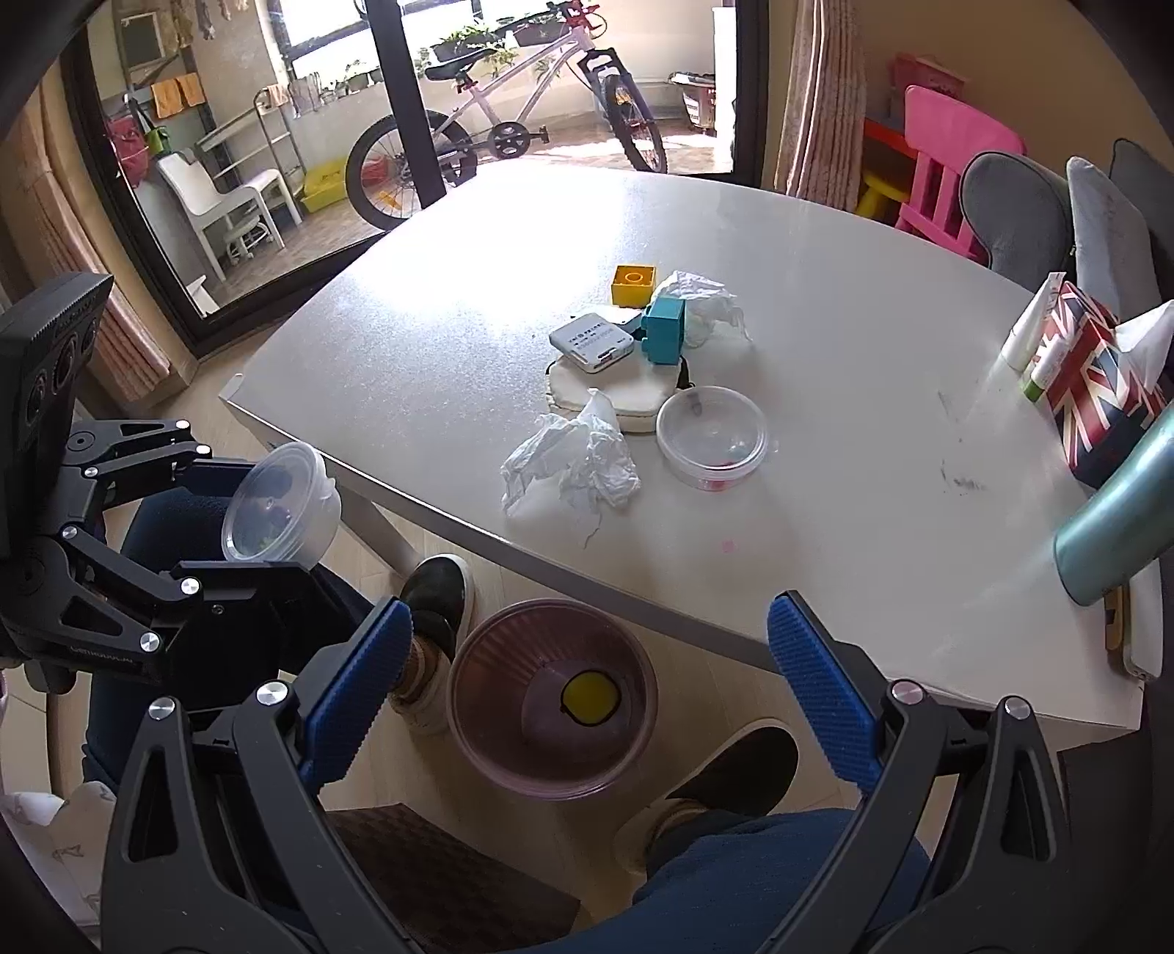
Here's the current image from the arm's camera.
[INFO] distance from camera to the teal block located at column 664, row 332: 255 mm
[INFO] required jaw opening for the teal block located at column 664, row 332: 27 mm
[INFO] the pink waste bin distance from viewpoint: 565 mm
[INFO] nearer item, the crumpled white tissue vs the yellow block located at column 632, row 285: the crumpled white tissue
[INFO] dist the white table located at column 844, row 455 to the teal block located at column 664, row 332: 131 mm
